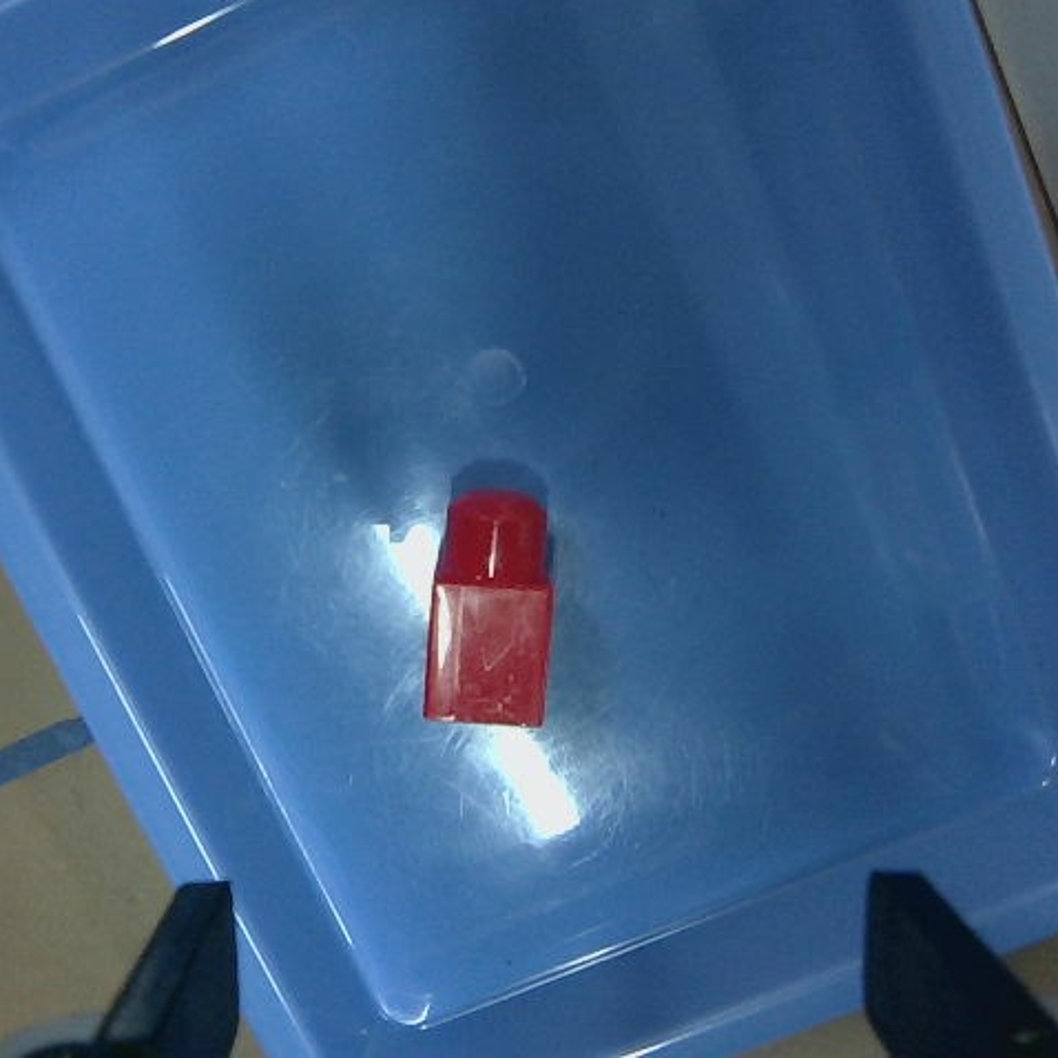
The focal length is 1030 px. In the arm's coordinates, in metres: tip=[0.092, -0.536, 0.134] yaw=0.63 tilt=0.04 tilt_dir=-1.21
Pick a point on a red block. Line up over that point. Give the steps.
Red block: at (490, 620)
Spot straight below the gripper: (520, 699)
Gap right in the image: about -0.007 m
Gap up in the image: about 0.020 m
Image right, in the arm's axes = (cos(yaw), sin(yaw)) = (cos(0.63), sin(0.63)) = (0.808, 0.589)
Image up, in the arm's axes = (-sin(yaw), cos(yaw)) = (-0.589, 0.808)
Move = gap right * image right + gap up * image up = -0.007 * (0.808, 0.589) + 0.020 * (-0.589, 0.808) = (-0.017, 0.012) m
Target = tip + move = (0.092, -0.536) + (-0.017, 0.012) = (0.075, -0.524) m
Length of the move = sqrt((-0.017)^2 + 0.012^2) = 0.021 m
Lined up before the move (within 0.02 m)? 0.021 >= 0.02, so no
